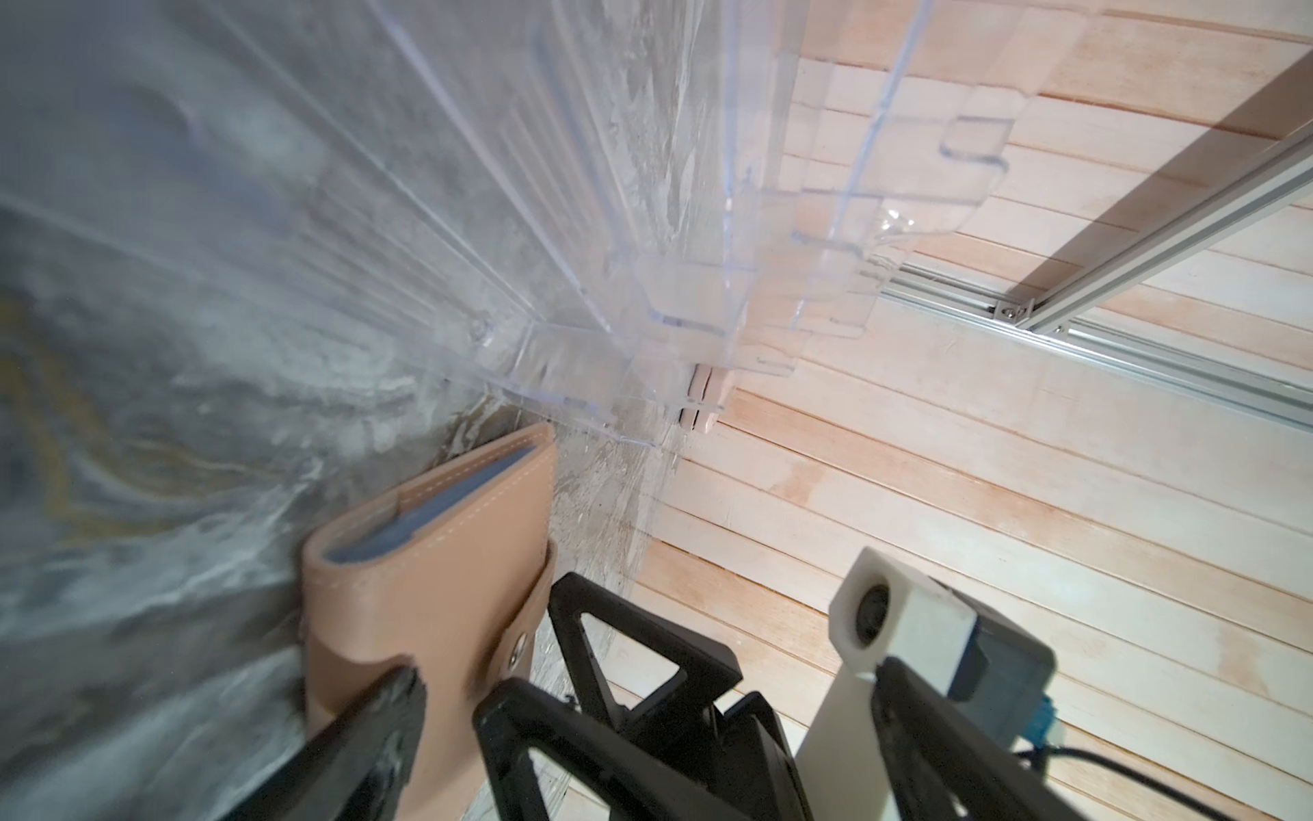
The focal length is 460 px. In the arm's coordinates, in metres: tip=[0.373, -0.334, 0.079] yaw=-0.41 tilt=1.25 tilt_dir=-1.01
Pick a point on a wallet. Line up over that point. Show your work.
Wallet: at (426, 571)
Where the gripper would land: (450, 588)
Error right in the picture ≈ 0.001 m
Error up in the picture ≈ 0.011 m
Picture right, in the arm's axes = (cos(yaw), sin(yaw)) = (cos(-0.41), sin(-0.41)) = (0.917, -0.399)
Picture up, in the arm's axes = (-sin(yaw), cos(yaw)) = (0.399, 0.917)
Move = error right * picture right + error up * picture up = 0.001 * (0.917, -0.399) + 0.011 * (0.399, 0.917) = (0.005, 0.010) m
Target = tip + move = (0.373, -0.334) + (0.005, 0.010) = (0.378, -0.324) m
Distance to move = sqrt(0.005^2 + 0.010^2) = 0.011 m
Lined up before the move (within 0.02 m)? 0.011 < 0.02, so yes
